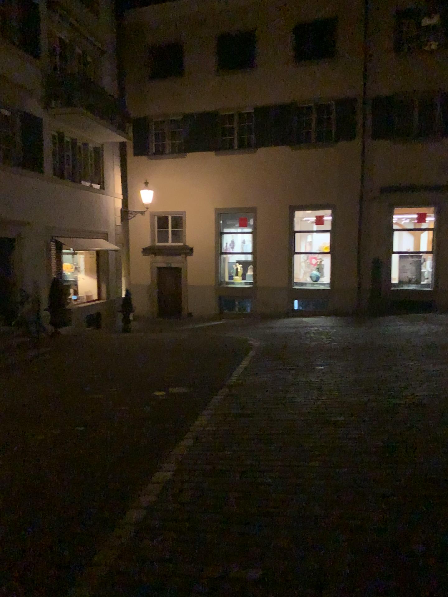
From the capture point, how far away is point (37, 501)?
3406 mm

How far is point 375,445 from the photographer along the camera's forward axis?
426 centimetres

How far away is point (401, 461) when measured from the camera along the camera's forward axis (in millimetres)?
3908

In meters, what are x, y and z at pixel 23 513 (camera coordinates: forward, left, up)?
(3.23, 1.30, -1.44)

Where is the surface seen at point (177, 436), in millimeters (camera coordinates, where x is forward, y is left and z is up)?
(4766, 439, -1386)

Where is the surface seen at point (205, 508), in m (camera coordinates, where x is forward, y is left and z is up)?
(3.30, 0.12, -1.44)

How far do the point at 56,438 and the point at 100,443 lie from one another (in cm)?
43

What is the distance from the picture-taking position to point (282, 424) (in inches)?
196

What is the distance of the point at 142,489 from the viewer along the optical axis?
142 inches

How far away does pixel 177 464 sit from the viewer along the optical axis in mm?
4082

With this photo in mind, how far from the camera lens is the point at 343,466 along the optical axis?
3.88m

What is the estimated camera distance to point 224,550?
2.78 meters

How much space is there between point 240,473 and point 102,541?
4.20ft

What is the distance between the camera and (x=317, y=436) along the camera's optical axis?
4.60m
